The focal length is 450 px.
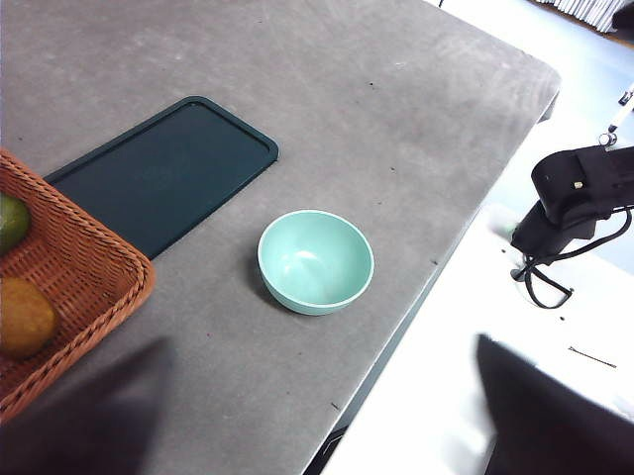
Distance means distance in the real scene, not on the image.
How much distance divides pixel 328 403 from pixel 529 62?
0.823 metres

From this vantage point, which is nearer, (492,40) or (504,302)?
(504,302)

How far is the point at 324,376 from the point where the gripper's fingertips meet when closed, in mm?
337

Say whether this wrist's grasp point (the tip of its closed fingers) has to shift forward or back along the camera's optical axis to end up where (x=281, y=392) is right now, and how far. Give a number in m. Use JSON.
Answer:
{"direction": "forward", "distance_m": 0.303}

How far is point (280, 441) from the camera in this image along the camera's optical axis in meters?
0.400

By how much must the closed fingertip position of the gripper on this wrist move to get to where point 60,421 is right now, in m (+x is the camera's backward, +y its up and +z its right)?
(0.043, -0.003, -0.048)

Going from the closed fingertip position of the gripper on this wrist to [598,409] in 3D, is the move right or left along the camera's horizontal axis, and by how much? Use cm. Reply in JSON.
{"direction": "right", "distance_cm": 4.9}

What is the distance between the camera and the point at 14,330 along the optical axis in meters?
0.363

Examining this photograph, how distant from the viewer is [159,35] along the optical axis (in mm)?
739

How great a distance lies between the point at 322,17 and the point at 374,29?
0.105 metres

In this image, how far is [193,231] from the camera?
519 millimetres

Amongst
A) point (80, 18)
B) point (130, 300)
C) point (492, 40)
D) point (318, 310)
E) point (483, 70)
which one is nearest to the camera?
point (130, 300)

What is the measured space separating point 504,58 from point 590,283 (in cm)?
53.7

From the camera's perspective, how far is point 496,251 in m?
0.585

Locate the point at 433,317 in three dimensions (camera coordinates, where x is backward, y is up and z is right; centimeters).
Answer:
(-51.0, -9.0, 12.3)

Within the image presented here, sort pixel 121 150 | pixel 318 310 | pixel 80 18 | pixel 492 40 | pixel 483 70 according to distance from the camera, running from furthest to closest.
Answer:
pixel 492 40, pixel 483 70, pixel 80 18, pixel 121 150, pixel 318 310

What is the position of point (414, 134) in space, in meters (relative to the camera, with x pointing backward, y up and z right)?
(-0.708, 0.164, 0.141)

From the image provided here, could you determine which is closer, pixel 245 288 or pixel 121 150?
pixel 245 288

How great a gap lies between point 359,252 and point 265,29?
0.527m

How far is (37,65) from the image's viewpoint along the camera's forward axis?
63.8cm

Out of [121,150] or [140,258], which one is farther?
[121,150]

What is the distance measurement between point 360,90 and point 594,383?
0.536 meters

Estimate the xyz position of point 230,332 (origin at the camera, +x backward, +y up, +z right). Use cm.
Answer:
(-45.3, -9.5, -9.5)

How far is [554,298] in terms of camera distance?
1.819 ft

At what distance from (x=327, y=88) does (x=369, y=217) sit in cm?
27.1

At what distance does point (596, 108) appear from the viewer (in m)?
2.397

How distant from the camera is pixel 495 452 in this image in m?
0.422
